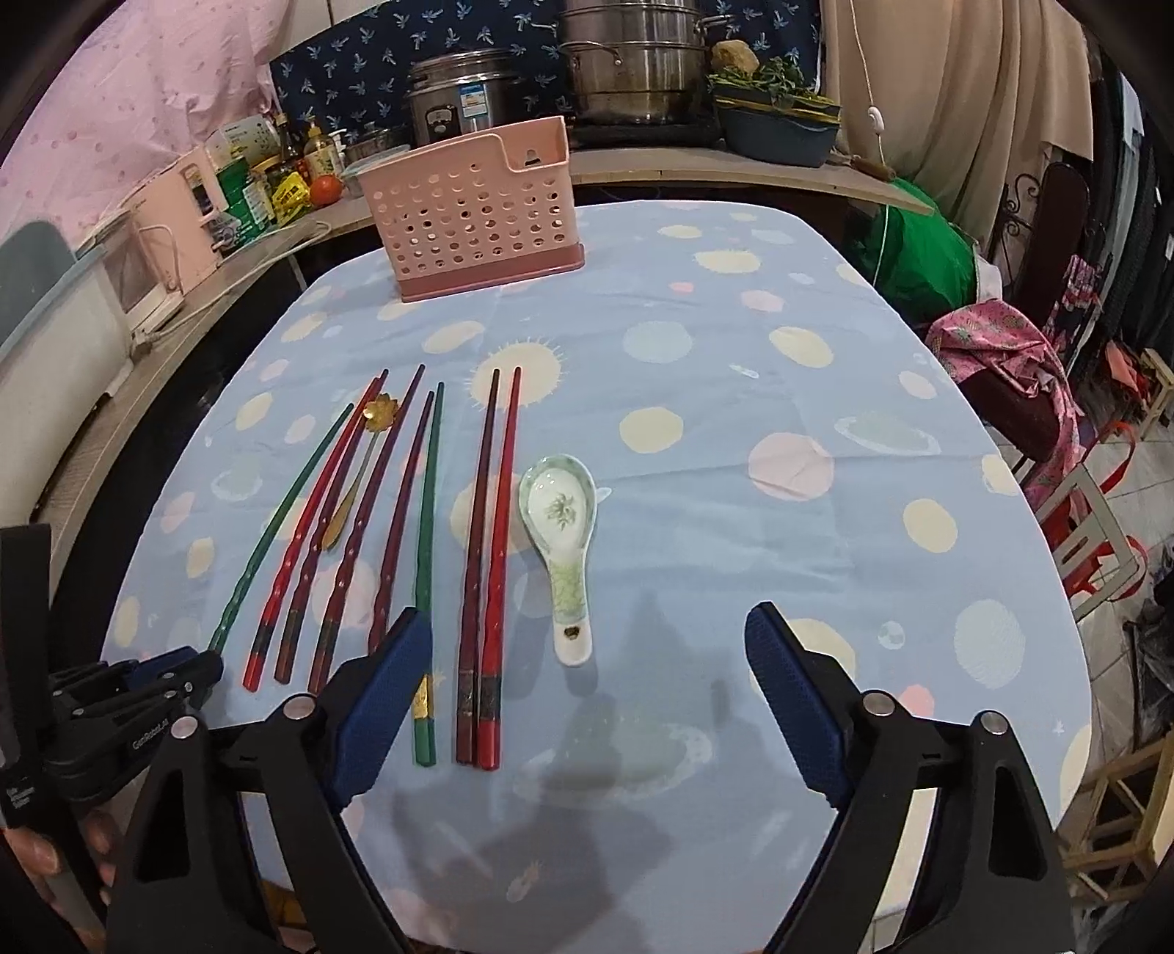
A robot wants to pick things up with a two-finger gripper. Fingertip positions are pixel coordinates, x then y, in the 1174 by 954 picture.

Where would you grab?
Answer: [[507, 577], [626, 564]]

